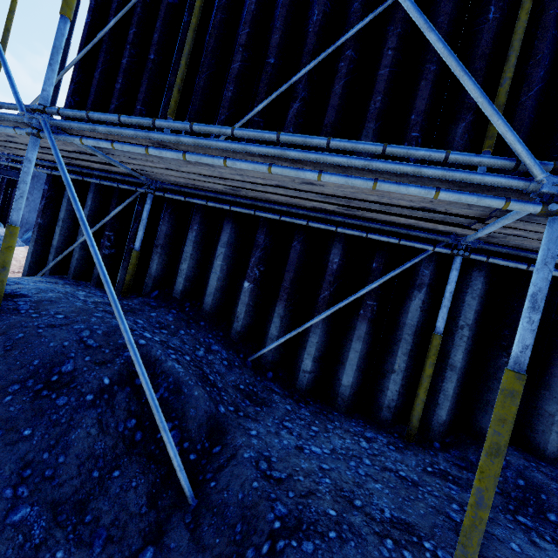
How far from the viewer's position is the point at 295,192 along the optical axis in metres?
2.82

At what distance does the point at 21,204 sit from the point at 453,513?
4.40m

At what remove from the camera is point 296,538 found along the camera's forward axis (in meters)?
1.58

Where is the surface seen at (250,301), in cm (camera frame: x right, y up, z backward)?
(-37, -29, -366)

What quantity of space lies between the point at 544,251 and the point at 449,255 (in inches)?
60.5

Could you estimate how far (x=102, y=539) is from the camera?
1619 millimetres

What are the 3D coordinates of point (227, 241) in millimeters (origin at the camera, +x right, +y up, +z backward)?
(-701, 512, -3770)

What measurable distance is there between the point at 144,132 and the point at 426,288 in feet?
10.2

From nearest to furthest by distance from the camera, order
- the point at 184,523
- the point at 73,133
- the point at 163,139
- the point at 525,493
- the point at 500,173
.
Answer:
the point at 184,523 < the point at 163,139 < the point at 525,493 < the point at 73,133 < the point at 500,173

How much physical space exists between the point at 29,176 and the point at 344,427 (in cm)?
391

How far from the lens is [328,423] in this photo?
2.90 meters

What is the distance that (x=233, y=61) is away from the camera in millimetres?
3902

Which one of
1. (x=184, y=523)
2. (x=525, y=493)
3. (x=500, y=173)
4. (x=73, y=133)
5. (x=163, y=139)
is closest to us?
(x=184, y=523)

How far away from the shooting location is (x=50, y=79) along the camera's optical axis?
8.35ft

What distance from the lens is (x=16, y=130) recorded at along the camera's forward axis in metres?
2.61

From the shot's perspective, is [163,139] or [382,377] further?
[382,377]

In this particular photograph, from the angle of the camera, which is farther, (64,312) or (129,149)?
(64,312)

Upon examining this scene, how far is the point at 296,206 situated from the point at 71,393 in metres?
2.97

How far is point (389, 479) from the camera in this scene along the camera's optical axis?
7.32 ft

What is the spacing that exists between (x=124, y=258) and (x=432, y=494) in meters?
4.54

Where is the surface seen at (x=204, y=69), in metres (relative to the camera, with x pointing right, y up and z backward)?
(-1.08, 3.02, -4.02)

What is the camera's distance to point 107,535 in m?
1.64
